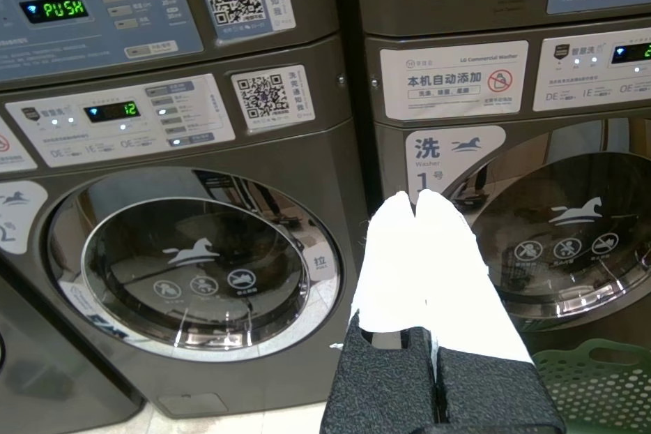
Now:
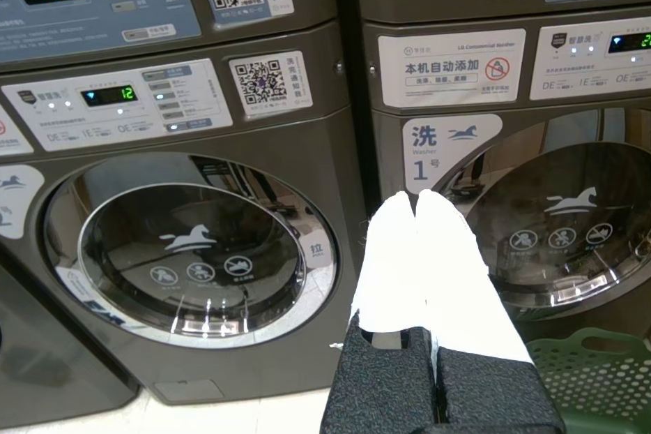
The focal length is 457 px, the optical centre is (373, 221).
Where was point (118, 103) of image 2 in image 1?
[121, 119]
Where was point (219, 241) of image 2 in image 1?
[222, 255]
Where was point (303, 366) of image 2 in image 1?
[307, 379]
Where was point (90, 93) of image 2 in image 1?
[93, 109]
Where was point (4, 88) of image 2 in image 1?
[8, 106]
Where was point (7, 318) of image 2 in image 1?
[11, 332]
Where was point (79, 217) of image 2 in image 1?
[82, 231]
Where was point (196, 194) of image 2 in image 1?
[199, 207]
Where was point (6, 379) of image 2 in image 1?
[10, 393]
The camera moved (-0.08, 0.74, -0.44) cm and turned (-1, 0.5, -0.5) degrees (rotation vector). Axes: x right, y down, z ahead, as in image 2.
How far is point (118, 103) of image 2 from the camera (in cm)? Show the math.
In image 1: (121, 119)
Lens distortion: small
Without the rotation = (121, 119) rotated by (1, -0.5, 0.5) degrees = (116, 108)
Disparity in y = 108 − 103 = 5 px, too small to triangulate
Depth ≈ 62.0 cm
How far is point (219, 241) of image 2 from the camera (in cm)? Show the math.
In image 1: (222, 255)
Lens distortion: small
Without the rotation = (222, 255) rotated by (1, -0.5, 0.5) degrees = (217, 246)
Disparity in y = 246 − 241 = 5 px, too small to triangulate
Depth ≈ 85.0 cm
